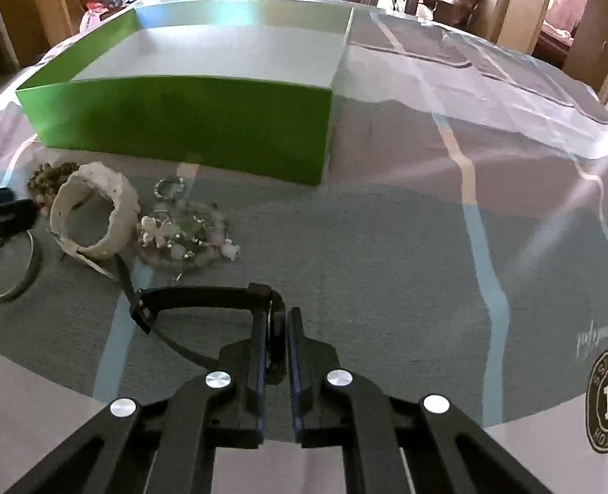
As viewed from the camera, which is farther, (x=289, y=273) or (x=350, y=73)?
(x=350, y=73)

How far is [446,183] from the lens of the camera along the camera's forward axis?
21.9 cm

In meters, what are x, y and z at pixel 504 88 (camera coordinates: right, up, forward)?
(0.297, 0.225, 0.344)

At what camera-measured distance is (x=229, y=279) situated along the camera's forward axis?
167 mm

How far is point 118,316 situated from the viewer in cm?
14.9

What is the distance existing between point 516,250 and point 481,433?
0.182m

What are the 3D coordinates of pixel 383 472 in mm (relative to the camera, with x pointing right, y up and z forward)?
(16, -44, 48)

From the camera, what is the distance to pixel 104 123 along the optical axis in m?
0.185

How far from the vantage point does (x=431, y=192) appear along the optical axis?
212 millimetres

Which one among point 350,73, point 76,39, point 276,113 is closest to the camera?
point 276,113

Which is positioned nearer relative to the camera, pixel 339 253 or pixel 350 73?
pixel 339 253

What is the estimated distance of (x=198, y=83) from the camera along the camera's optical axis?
0.151m

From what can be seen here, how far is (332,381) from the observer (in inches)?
3.03

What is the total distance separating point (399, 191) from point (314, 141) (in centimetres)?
7.3

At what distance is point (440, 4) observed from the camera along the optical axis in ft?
5.503

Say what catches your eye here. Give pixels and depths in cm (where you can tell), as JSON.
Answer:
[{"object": "black watch", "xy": [202, 297], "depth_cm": 14.0}, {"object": "silver bangle", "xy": [12, 272]}, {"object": "pale bead bracelet", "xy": [187, 239]}]

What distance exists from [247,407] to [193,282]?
10.6 cm

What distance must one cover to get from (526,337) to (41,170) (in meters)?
0.385
